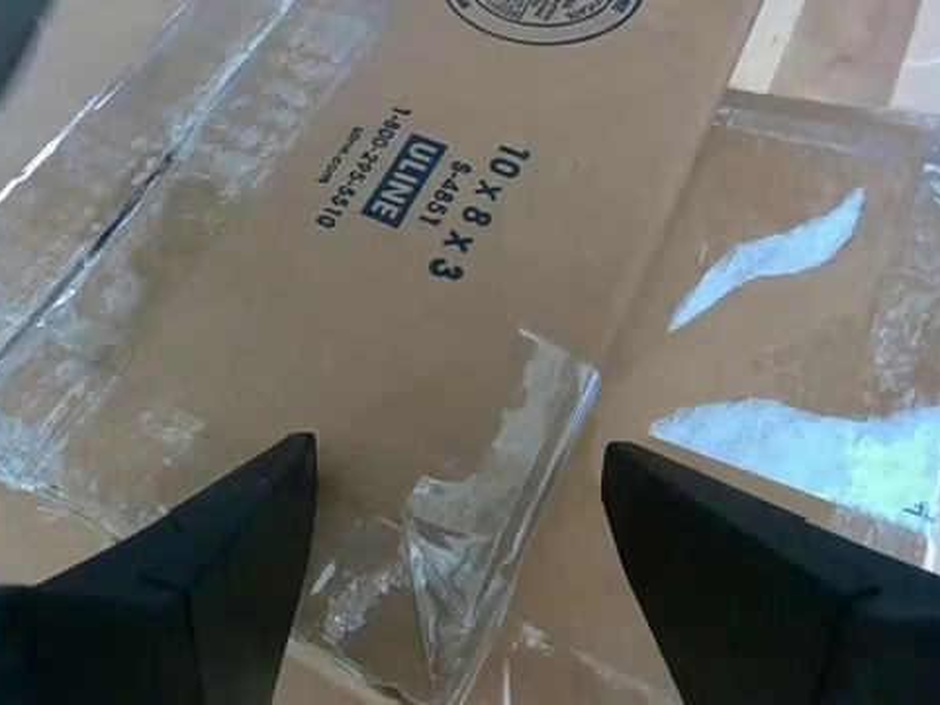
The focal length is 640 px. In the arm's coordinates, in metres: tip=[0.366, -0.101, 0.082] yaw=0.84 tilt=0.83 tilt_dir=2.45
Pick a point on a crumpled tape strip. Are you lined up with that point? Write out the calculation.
Crumpled tape strip: at (510, 451)
Going straight down, the gripper lands at: (445, 470)
Gap right in the image: about 0.011 m
Gap up in the image: about 0.003 m
Image right, in the arm's axes = (cos(yaw), sin(yaw)) = (cos(0.84), sin(0.84)) = (0.667, 0.745)
Image up, in the arm's axes = (-sin(yaw), cos(yaw)) = (-0.745, 0.667)
Move = gap right * image right + gap up * image up = 0.011 * (0.667, 0.745) + 0.003 * (-0.745, 0.667) = (0.005, 0.010) m
New position = tip + move = (0.366, -0.101) + (0.005, 0.010) = (0.371, -0.091) m
Length of the move = sqrt(0.005^2 + 0.010^2) = 0.011 m
Lined up (within 0.02 m)? 0.011 < 0.02, so yes
